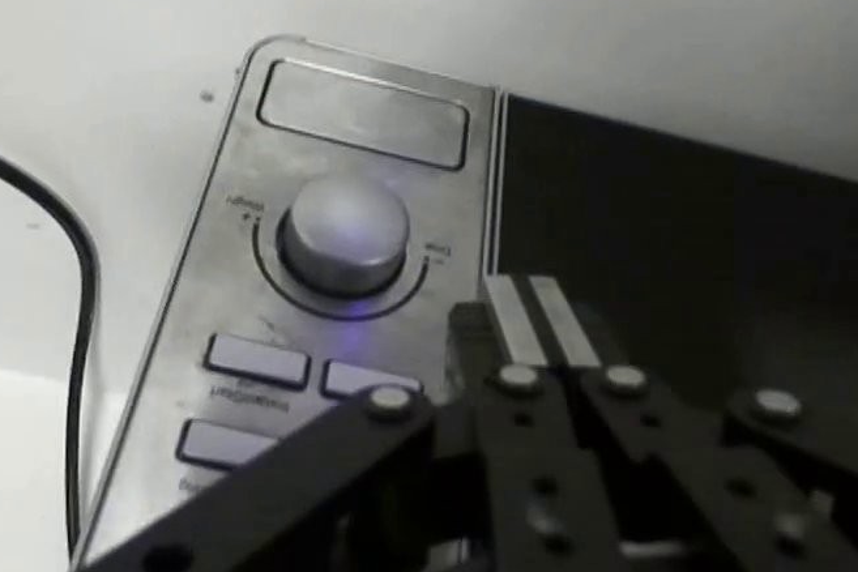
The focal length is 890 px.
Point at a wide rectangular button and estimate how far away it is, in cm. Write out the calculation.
Location: (365, 115)
Opposite edges: (264, 88), (464, 139)
Size in the image = sqrt((464 - 264)^2 + (139 - 88)^2) = 206 px
Real size: about 5.9 cm
Distance from the camera = focal length * real size / size in the image = 890 * 5.9 / 206 = 25.5 cm
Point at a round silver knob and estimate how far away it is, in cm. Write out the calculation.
Location: (348, 230)
Opposite edges: (287, 207), (403, 265)
Size in the image = sqrt((403 - 287)^2 + (265 - 207)^2) = 130 px
Real size: about 3.2 cm
Distance from the camera = focal length * real size / size in the image = 890 * 3.2 / 130 = 21.9 cm
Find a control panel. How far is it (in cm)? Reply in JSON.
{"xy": [201, 307], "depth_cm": 20.9}
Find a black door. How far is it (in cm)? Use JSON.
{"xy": [777, 281], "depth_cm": 24.9}
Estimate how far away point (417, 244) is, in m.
0.232
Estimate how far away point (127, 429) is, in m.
0.188
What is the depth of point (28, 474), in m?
0.486
